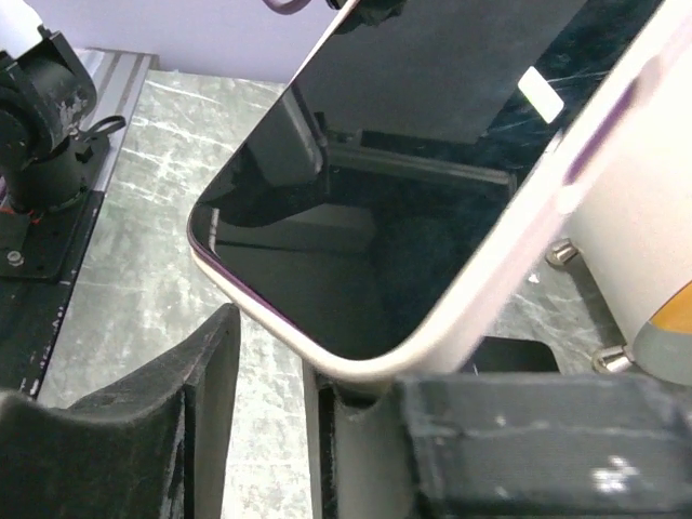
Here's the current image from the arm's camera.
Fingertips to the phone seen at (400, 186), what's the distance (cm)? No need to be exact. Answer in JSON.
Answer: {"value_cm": 8}
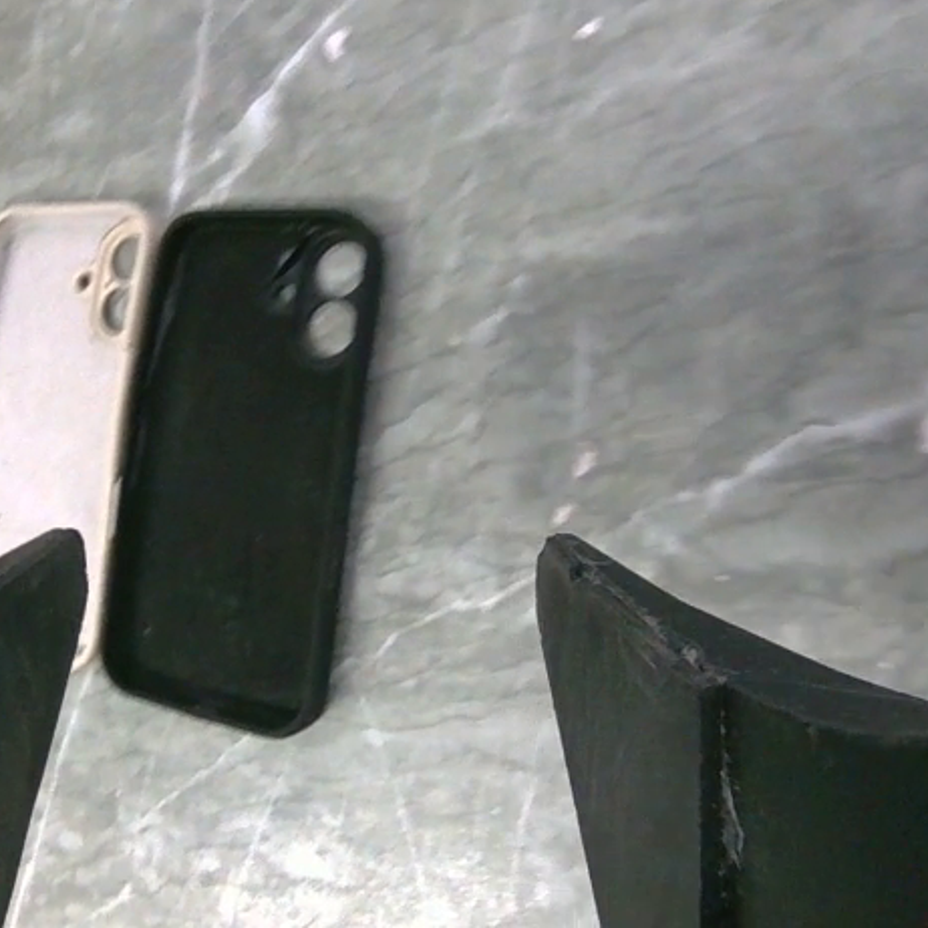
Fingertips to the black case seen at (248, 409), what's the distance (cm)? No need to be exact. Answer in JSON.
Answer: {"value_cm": 12}
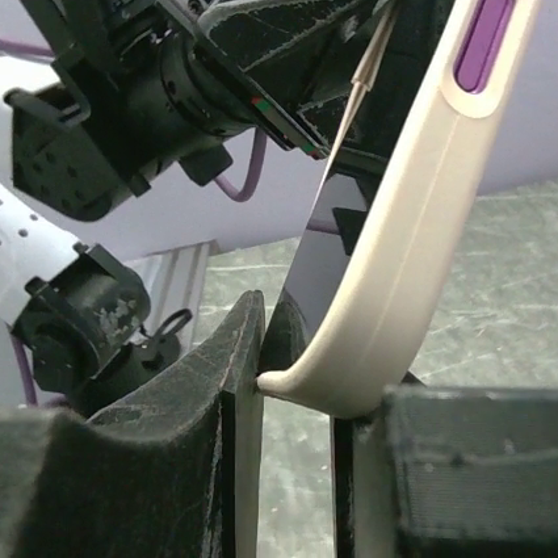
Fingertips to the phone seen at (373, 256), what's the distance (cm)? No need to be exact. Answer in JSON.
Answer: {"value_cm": 8}
